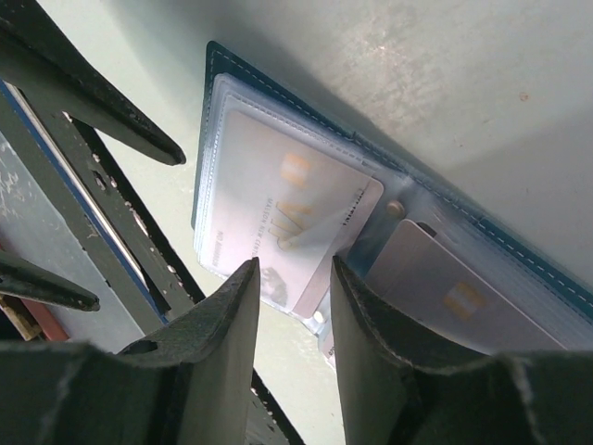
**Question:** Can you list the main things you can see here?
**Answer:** Cards in clear sleeves, gripper fingers, black pointed parts, a pale surface

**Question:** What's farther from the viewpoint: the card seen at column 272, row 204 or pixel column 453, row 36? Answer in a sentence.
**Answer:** The card seen at column 272, row 204 is farther.

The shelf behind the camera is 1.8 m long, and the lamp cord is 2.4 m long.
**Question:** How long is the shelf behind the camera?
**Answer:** 1.8 m

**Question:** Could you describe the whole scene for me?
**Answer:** Two grey gripper fingers reach up from the bottom towards pale cards held in clear plastic sleeves with a stitched edge. The sleeves lie on a light surface, and black pointed parts come in from the left. Along the lower left there is a dark strip with holes in it.

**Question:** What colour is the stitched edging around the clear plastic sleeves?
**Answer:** The stitched edging is a dark teal blue.

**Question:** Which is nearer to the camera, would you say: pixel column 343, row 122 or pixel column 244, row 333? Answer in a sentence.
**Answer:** It looks like pixel column 244, row 333 is nearer.

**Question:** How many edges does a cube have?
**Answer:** A cube has twelve edges.

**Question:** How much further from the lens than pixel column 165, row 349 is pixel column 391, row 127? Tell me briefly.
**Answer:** Something like 1.7 in.

